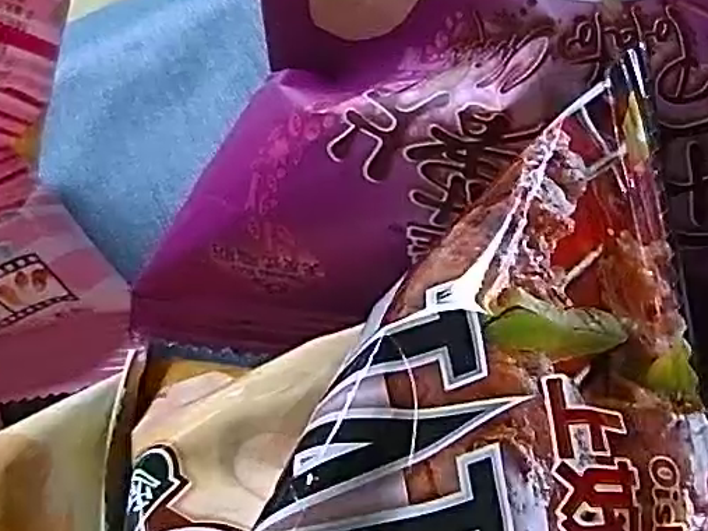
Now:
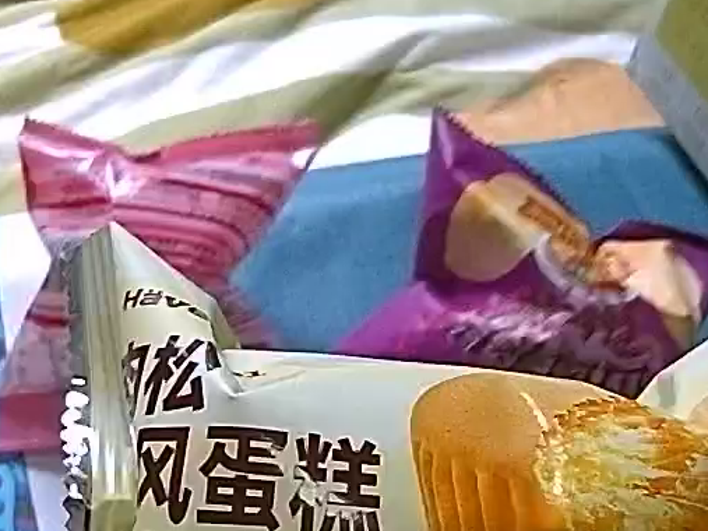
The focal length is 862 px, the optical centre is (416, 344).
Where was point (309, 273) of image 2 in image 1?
[166, 112]
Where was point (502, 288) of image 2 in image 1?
[417, 35]
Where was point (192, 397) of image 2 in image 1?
moved
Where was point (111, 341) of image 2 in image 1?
moved
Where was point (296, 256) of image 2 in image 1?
[146, 94]
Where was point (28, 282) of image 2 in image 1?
out of view
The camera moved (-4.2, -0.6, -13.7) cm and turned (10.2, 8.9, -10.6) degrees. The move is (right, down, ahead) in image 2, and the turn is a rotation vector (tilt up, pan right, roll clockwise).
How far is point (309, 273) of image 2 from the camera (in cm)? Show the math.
Match in image 1: (166, 112)
Lens distortion: too large to triangulate
Depth by eye ≈ 33.4 cm
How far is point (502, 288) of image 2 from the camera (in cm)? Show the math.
Match in image 1: (417, 35)
Lens distortion: too large to triangulate
Depth by eye ≈ 27.2 cm
